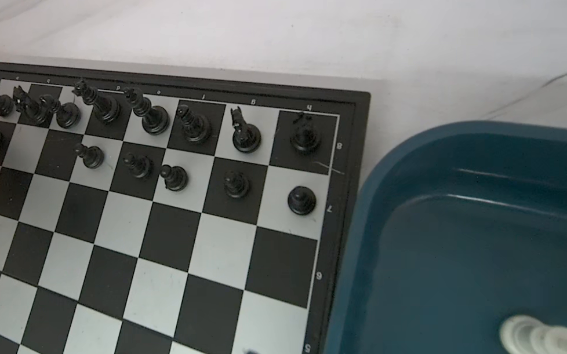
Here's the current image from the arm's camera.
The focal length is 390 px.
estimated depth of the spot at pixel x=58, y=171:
26.3 cm
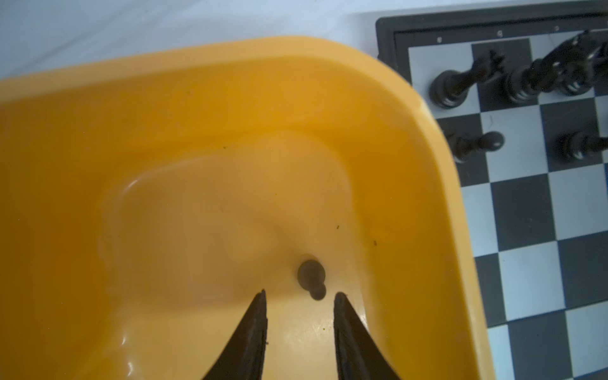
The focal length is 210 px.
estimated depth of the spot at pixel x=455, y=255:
6.5 cm
